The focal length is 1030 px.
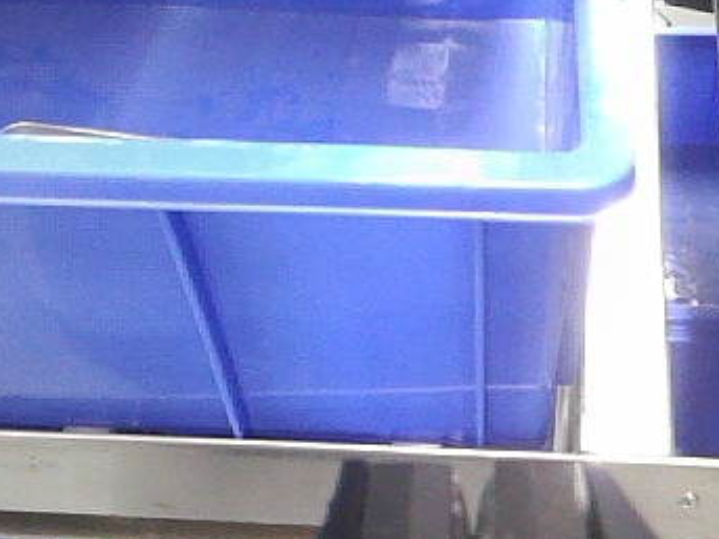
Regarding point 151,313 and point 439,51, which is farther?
point 439,51

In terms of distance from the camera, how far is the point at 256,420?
446 millimetres

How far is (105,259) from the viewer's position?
1.196 feet

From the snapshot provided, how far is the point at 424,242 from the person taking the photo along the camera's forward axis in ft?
1.11

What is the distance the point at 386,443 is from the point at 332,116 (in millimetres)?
215

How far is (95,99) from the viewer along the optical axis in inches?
24.15

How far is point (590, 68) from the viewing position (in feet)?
1.09

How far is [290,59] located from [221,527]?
11.08 inches

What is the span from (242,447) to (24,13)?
364 mm

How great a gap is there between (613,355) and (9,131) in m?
0.36

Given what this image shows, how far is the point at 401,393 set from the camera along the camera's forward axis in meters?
0.41

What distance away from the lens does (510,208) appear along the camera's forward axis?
31.0 cm

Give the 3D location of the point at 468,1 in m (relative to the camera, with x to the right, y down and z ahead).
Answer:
(0.066, -0.163, 0.622)

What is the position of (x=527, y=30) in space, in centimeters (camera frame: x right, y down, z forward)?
(10.2, -14.5, 62.0)

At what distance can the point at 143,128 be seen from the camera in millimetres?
596

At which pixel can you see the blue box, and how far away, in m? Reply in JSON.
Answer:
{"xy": [212, 181], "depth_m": 0.319}
